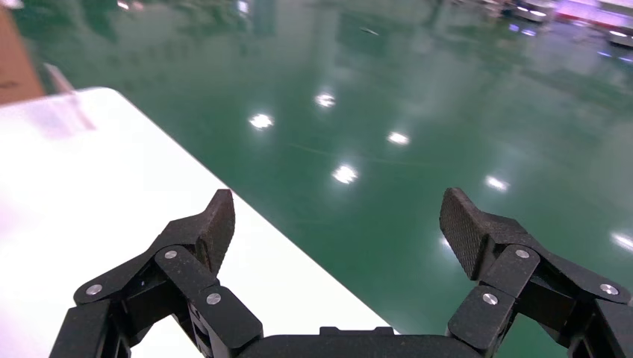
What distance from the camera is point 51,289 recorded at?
1.506ft

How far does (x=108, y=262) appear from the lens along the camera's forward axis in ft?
1.656

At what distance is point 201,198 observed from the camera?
628 millimetres

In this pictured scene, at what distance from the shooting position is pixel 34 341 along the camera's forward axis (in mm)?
408

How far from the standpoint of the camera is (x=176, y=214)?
0.595m

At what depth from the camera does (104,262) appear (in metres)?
0.501
